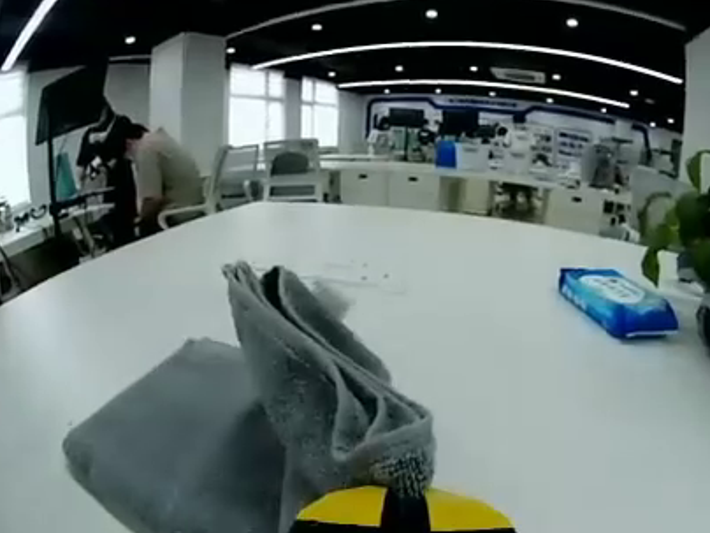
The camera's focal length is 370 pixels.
**The spot at (x=190, y=46) and the grey towel at (x=215, y=435): which of them is farther from the lens?**
spot at (x=190, y=46)

**Estimate how far the grey towel at (x=215, y=435) lies from the white desk at (x=557, y=426) in the physical scene. Answer in mm. Just the number.**
253

**What's the camera depth reading for the white desk at (x=557, y=426)? Answer in mm. Just the number.**
228

